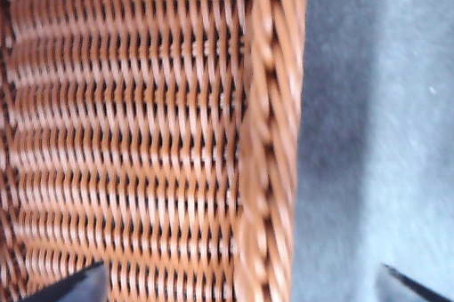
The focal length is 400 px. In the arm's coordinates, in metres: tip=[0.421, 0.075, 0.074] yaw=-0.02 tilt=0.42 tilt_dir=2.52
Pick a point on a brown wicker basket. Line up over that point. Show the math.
Brown wicker basket: pixel (130, 109)
Where the gripper would land: (248, 272)
Error right in the image ~ -0.073 m
Error up in the image ~ 0.057 m
Image right, in the arm's axes = (cos(yaw), sin(yaw)) = (cos(-0.02), sin(-0.02)) = (1.000, -0.020)
Image up, in the arm's axes = (-sin(yaw), cos(yaw)) = (0.020, 1.000)
Move = error right * image right + error up * image up = -0.073 * (1.000, -0.020) + 0.057 * (0.020, 1.000) = (-0.072, 0.058) m
Target = tip + move = (0.421, 0.075) + (-0.072, 0.058) = (0.349, 0.133) m
Distance to move = sqrt((-0.072)**2 + 0.058**2) = 0.092 m
Lined up before the move (within 0.02 m)? 0.092 >= 0.02, so no
